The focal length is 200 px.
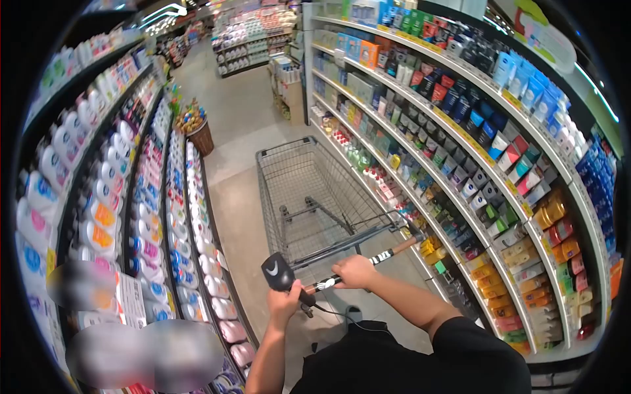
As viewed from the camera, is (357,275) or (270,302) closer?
(270,302)

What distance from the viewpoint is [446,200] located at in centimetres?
104.0

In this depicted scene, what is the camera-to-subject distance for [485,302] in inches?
33.83

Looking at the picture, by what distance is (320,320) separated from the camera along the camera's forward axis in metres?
1.268

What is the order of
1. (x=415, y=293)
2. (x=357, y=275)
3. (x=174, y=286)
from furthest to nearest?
(x=174, y=286) → (x=357, y=275) → (x=415, y=293)

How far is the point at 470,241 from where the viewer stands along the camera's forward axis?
3.025 feet

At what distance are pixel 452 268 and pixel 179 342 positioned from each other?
1.578 metres

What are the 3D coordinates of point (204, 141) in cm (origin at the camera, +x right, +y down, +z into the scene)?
(-132.2, -72.3, 187.6)

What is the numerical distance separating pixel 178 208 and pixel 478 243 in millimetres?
1865

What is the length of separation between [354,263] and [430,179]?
0.882 meters

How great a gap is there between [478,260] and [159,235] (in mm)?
1722

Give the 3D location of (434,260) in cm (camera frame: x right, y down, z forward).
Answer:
(80.2, 39.1, 126.0)

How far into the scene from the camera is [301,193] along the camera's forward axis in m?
1.313

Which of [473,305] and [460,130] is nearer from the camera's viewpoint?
[460,130]

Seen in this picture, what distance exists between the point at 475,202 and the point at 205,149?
245.3 cm

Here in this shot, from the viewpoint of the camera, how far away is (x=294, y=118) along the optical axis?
217.2 cm

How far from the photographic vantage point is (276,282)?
44.4 centimetres

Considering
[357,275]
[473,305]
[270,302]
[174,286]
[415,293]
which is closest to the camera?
[415,293]

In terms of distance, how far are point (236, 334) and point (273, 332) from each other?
811 millimetres

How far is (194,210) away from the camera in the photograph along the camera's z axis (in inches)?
51.64

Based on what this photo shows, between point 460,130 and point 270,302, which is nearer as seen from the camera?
point 270,302

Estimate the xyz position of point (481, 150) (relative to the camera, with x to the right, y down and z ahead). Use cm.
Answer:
(68.0, -23.7, 64.2)

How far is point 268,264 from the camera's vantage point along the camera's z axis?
47.7 cm
